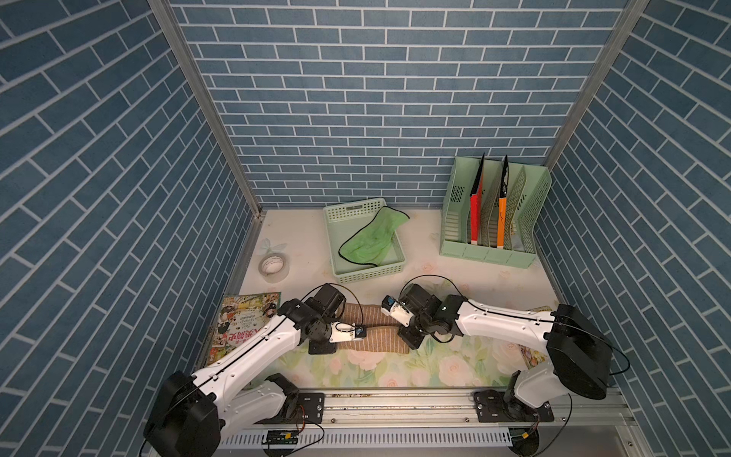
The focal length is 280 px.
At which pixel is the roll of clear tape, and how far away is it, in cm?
(273, 267), 102.5 cm
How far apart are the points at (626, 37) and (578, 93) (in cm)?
16.3
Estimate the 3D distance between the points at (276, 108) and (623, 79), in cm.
101.6
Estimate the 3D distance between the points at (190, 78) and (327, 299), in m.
0.769
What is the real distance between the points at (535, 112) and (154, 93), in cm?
110.8
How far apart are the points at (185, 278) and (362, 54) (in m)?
0.821
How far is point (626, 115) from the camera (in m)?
0.757
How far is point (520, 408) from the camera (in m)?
0.649
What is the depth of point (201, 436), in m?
0.392
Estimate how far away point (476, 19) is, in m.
0.740
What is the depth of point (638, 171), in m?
0.717
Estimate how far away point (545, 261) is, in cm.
112.0
